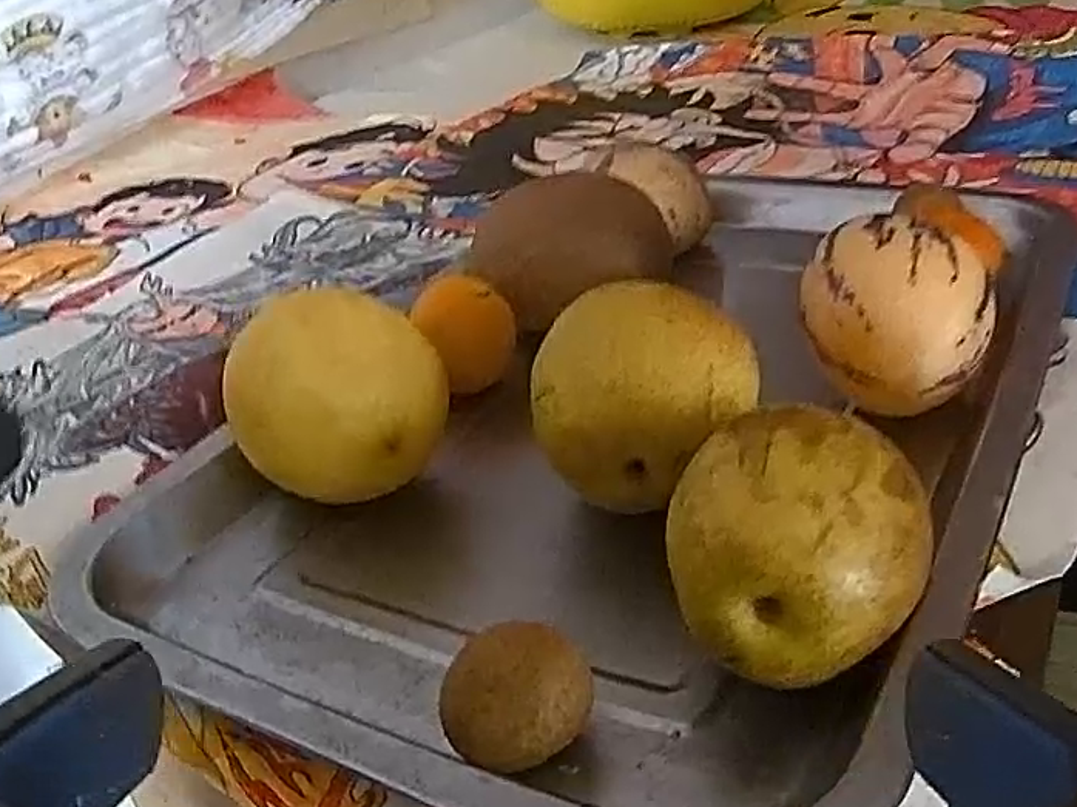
Q: Which image direction, right or left, takes a centred tool away from the metal tray at (x=309, y=621)? Format: JSON
A: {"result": "right"}
Q: Ignoring the half of the frame that the part of the metal tray at (x=309, y=621) is in, which half remains to look at, right or left? Format: JSON
A: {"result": "right"}
